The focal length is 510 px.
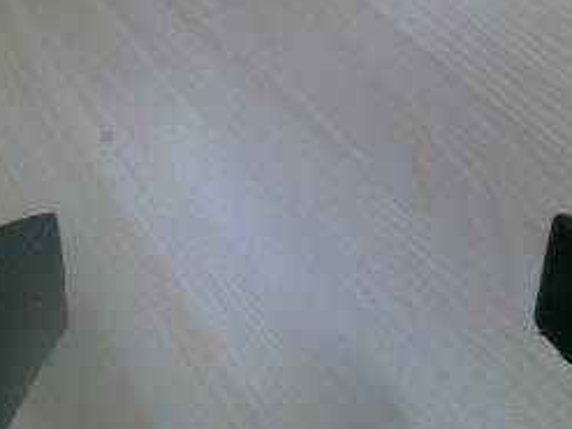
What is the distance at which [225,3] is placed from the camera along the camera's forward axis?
0.813ft

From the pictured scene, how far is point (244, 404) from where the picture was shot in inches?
6.64

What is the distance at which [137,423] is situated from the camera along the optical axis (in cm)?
16.6

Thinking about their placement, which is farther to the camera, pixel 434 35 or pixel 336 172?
pixel 434 35

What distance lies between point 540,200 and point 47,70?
0.732 ft

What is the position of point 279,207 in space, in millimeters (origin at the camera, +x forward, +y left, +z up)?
(200, 3, 3)

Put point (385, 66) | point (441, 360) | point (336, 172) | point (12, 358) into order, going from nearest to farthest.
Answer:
point (12, 358), point (441, 360), point (336, 172), point (385, 66)

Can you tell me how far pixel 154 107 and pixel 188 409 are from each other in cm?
12.7

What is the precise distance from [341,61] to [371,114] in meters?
0.032

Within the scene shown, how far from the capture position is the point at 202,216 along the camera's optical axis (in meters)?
0.198

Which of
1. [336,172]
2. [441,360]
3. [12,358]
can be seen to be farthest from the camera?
[336,172]

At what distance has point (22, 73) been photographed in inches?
9.08

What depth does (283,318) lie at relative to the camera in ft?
0.592

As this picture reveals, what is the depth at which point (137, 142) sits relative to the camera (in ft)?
0.699

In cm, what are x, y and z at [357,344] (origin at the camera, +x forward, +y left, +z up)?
(17.7, -2.4, -4.5)

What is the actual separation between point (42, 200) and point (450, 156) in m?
0.168

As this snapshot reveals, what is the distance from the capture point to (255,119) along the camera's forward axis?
21.7cm

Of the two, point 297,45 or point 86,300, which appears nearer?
point 86,300

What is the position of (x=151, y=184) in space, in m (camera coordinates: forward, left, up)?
(0.204, 0.056, 0.012)

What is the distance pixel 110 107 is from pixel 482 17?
18.0 centimetres

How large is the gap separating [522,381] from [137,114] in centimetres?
18.1

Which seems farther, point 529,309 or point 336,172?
point 336,172

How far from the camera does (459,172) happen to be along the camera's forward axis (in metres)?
0.205
